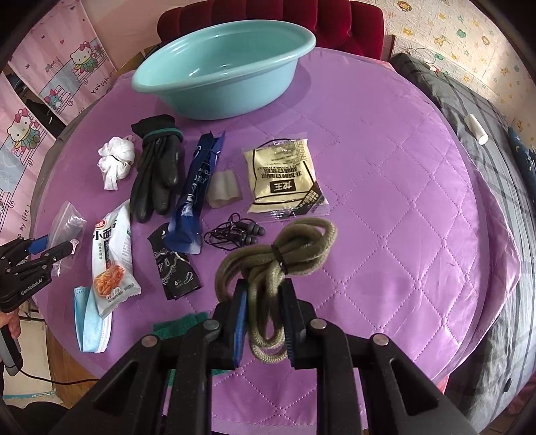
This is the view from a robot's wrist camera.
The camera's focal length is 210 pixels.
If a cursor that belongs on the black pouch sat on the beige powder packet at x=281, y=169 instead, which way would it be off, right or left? Right
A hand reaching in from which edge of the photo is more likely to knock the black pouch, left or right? Left
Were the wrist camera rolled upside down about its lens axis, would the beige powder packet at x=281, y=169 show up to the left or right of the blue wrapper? Left
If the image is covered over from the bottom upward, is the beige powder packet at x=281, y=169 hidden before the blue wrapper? No
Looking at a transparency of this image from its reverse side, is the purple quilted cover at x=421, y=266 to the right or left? Left
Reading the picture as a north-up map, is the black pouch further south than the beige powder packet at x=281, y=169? Yes
